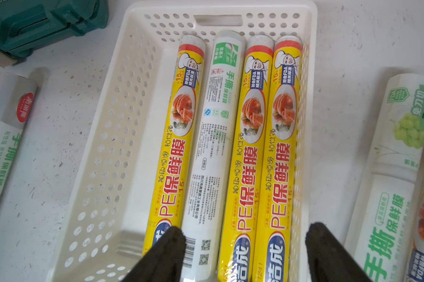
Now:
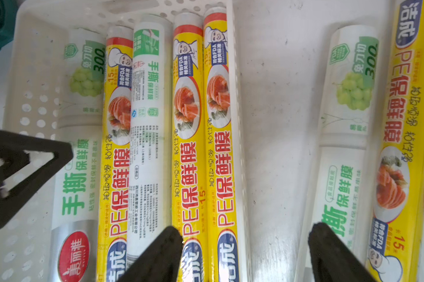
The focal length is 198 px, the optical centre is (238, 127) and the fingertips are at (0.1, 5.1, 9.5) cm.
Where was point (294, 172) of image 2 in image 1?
[338, 193]
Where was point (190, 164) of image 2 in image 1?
[251, 166]
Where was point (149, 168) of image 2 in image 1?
[215, 162]
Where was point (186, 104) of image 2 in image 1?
[254, 113]
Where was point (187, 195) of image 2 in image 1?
[245, 193]
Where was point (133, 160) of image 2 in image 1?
[201, 152]
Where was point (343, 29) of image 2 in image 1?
[403, 75]
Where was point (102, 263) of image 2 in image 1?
[150, 239]
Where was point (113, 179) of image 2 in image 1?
[168, 165]
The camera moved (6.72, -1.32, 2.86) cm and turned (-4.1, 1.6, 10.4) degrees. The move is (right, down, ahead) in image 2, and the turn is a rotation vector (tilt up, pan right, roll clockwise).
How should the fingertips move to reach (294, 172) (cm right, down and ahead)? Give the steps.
Match in image 1: (338, 193)
Lens distortion: small
Corrected for the turn = (338, 193) rotated by (4.1, -1.6, -10.4) degrees = (338, 159)
Disparity in x = 338 - 294 = 44 px
Pixels from centre = 338 - 238 = 100 px
Depth = (focal length · move right - pixels from centre · move ahead) / disparity = (198 · 6.72 - 100 · 2.86) / 44 = (1330.56 - 286) / 44 = 1044.56 / 44 = 23.7 cm
Right of the camera ≈ 6.6 cm
Down from the camera ≈ 5.1 cm
From the fingertips = (right, down, depth) - fingertips = (6.6, 5.1, 23.7) - (0.1, 5.1, 9.5) = (6.5, 0.0, 14.2) cm
Would closing now pinch that exact spot? no
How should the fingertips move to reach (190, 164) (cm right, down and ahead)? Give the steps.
Match in image 1: (251, 166)
Lens distortion: small
Corrected for the turn = (251, 166) rotated by (4.1, -1.6, -10.4) degrees = (251, 149)
Disparity in x = 251 - 190 = 61 px
Pixels from centre = 251 - 238 = 13 px
Depth = (focal length · move right - pixels from centre · move ahead) / disparity = (198 · 6.72 - 13 · 2.86) / 61 = (1330.56 - 37.18) / 61 = 1293.38 / 61 = 21.2 cm
Right of the camera ≈ -5.2 cm
Down from the camera ≈ 3.7 cm
From the fingertips = (right, down, depth) - fingertips = (-5.2, 3.7, 21.2) - (0.1, 5.1, 9.5) = (-5.3, -1.4, 11.7) cm
Would closing now pinch that exact spot? no
